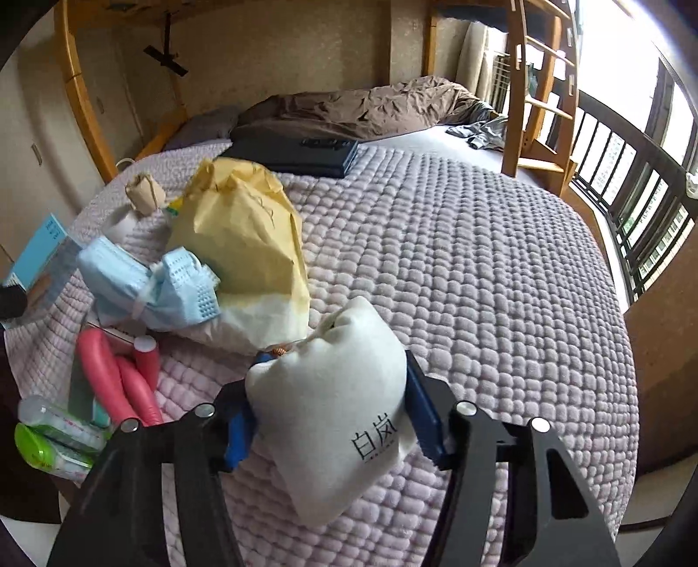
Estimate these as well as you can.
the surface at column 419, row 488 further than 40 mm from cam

yes

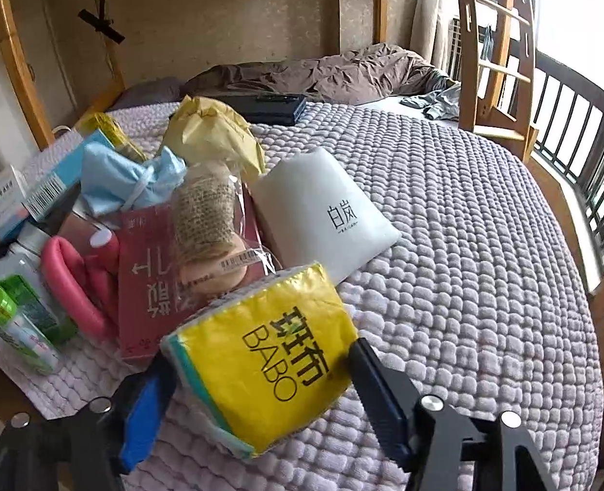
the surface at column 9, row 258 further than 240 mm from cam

no

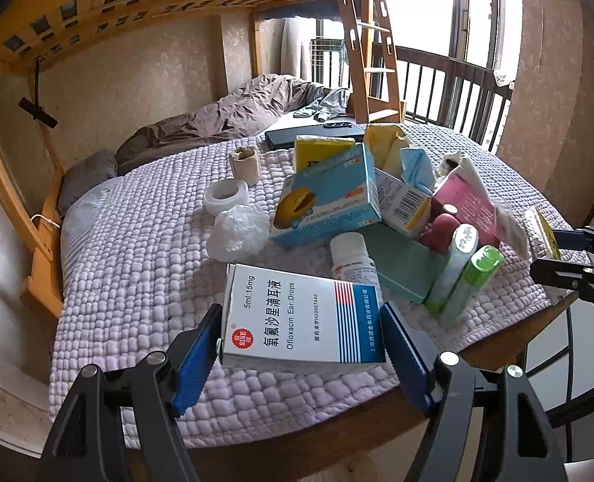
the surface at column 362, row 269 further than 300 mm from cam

no

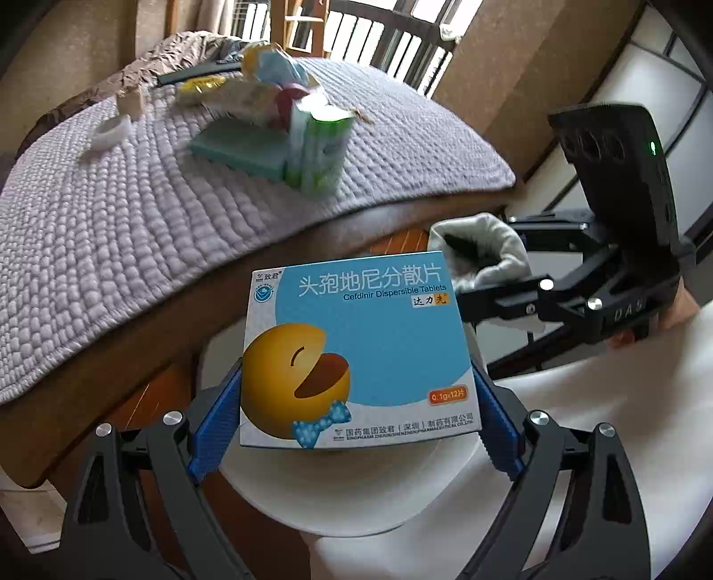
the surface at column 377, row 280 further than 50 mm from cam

yes

